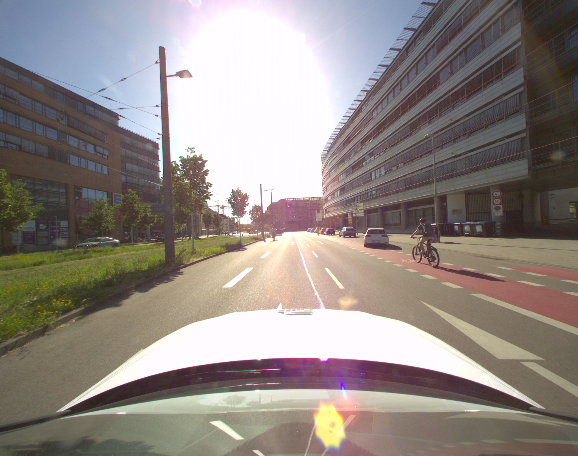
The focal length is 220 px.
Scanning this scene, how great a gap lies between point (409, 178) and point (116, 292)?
30.4m

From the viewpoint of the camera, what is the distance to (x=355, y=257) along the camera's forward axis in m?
10.8

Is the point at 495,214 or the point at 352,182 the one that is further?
the point at 352,182

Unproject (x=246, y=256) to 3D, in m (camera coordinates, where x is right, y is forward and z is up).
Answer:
(-2.63, 12.38, -1.66)

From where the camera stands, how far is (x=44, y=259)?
1452cm

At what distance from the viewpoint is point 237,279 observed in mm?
6698

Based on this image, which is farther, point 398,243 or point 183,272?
point 398,243

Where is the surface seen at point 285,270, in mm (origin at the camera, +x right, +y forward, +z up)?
(-291, 8028, -1598)

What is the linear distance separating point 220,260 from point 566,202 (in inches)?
1868

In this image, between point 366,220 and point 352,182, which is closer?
point 366,220

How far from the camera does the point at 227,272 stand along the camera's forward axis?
784 centimetres

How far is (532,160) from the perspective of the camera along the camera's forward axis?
1523 cm

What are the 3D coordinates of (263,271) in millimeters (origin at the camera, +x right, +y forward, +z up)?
(-1086, 7935, -1628)

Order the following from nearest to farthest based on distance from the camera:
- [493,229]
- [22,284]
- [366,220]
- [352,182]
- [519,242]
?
[22,284] < [519,242] < [493,229] < [366,220] < [352,182]

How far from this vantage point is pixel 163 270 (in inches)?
296

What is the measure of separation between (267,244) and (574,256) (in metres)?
18.2

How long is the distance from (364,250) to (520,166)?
533 inches

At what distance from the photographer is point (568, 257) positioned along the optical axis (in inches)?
333

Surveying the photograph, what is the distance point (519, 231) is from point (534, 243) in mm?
10925

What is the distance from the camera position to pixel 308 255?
12.1 metres

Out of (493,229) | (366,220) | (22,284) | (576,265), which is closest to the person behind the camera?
(22,284)

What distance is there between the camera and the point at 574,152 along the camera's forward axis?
47.0 ft

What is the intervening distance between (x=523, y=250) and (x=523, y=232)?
1280 centimetres
